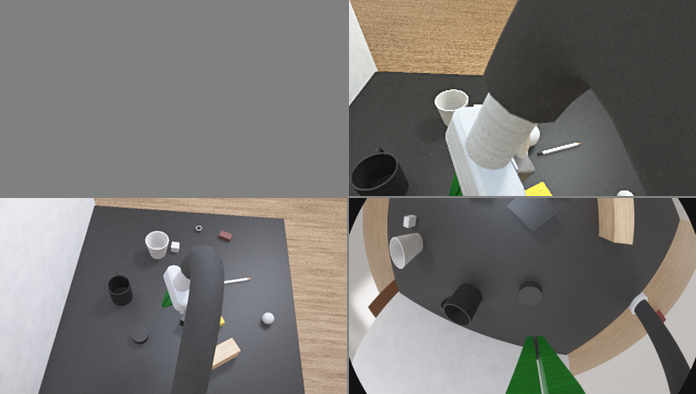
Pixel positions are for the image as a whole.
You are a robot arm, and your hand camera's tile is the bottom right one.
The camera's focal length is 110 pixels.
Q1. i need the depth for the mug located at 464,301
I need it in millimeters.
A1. The camera sees the mug located at 464,301 at a depth of 242 millimeters.

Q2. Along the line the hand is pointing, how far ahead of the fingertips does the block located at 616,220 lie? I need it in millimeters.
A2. The forward offset of the block located at 616,220 from the gripper's fingertips along the tool axis is 74 millimeters.

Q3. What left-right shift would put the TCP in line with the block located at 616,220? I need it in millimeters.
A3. Centering the tool tip on the block located at 616,220 calls for a sideways translation of 145 millimeters to the right.

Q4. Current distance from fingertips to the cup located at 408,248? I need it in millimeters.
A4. The cup located at 408,248 is located 328 millimeters from the end effector's fingertips.

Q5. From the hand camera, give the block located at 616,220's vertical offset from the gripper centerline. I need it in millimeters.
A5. In the eye-in-hand camera, the up/down gap between the gripper's aim and the block located at 616,220 is 140 millimeters up.

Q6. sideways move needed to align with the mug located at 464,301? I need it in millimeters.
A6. Laterally, the mug located at 464,301 lies away from the gripper tips by 140 millimeters to the left.

